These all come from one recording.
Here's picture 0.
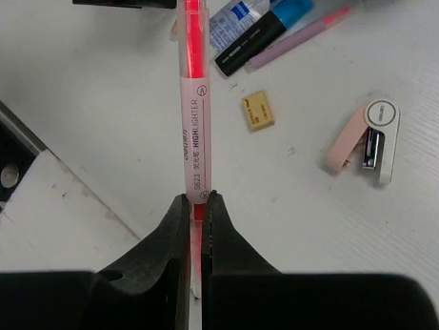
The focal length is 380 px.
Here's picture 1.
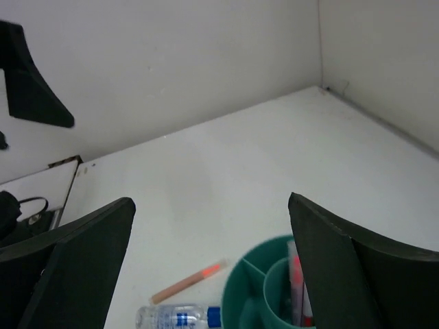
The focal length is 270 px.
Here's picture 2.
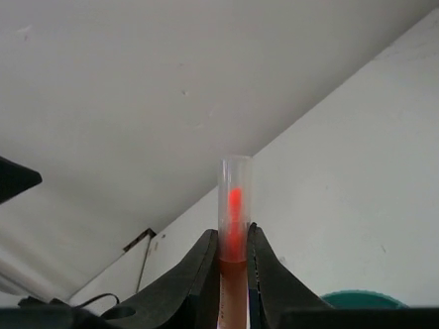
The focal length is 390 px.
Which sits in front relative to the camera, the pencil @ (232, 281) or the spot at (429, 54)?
the pencil @ (232, 281)

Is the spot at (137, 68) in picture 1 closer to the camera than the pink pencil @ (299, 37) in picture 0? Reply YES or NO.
NO

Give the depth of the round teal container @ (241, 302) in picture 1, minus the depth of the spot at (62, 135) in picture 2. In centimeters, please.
-49.1 cm

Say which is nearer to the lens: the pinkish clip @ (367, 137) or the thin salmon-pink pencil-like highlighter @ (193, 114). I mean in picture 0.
the thin salmon-pink pencil-like highlighter

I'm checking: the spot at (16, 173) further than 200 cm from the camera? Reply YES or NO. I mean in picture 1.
NO

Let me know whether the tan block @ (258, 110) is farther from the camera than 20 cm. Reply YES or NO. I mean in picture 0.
YES

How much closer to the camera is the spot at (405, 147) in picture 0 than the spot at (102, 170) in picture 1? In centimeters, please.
37.4 cm

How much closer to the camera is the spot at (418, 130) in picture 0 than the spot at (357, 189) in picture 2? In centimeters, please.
14.3 cm

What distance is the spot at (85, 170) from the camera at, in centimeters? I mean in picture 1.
about 70.3 cm

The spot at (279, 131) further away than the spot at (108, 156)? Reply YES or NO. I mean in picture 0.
NO

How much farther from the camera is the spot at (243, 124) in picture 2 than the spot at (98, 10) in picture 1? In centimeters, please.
17.7 cm

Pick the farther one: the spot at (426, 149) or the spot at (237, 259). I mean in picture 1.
the spot at (426, 149)

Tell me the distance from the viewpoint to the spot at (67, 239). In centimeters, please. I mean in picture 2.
about 90.5 cm

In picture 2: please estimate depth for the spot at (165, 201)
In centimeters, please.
about 85.5 cm

